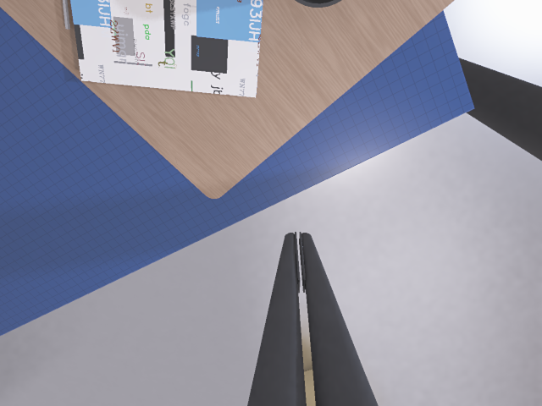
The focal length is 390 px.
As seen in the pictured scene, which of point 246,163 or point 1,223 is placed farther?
point 1,223

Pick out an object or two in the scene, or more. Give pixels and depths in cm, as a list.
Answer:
- book (170, 43): 42.0 cm

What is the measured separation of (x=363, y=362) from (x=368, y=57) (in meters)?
1.472

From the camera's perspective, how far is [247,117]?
18.52 inches

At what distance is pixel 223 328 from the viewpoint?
60.87 inches

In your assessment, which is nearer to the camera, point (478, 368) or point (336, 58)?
point (336, 58)

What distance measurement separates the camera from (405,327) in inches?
59.95

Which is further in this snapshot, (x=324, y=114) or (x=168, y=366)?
(x=168, y=366)

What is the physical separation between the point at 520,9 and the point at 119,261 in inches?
44.05

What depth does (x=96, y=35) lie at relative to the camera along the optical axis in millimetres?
418

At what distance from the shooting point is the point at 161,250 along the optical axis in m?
0.567

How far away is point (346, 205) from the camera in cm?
127.2

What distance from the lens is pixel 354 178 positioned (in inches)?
48.25

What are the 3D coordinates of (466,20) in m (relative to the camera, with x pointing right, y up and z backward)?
(0.506, 0.473, -1.009)

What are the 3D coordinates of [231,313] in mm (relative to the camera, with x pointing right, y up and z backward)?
(-152, -428, -1507)

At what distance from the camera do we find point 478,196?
4.091 ft

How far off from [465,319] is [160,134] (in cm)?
144.5

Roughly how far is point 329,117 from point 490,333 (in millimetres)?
1459
